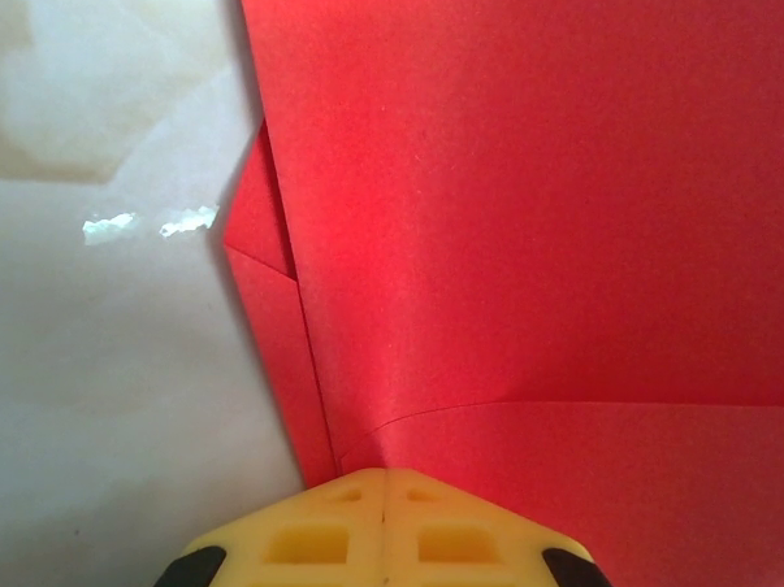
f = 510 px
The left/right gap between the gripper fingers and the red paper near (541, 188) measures 2.8 cm to the right.
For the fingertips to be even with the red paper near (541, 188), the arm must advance 2.2 cm.
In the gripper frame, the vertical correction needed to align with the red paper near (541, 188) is 5.1 cm up.
